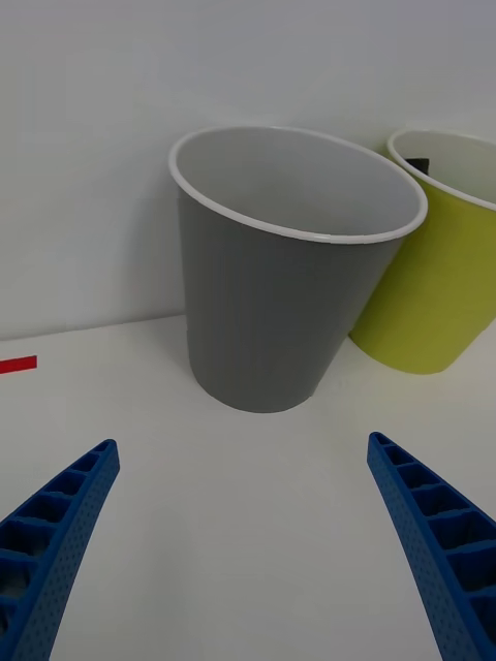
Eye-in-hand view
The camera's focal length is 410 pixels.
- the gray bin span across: 18 cm
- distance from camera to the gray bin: 31 cm
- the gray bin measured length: 26 cm
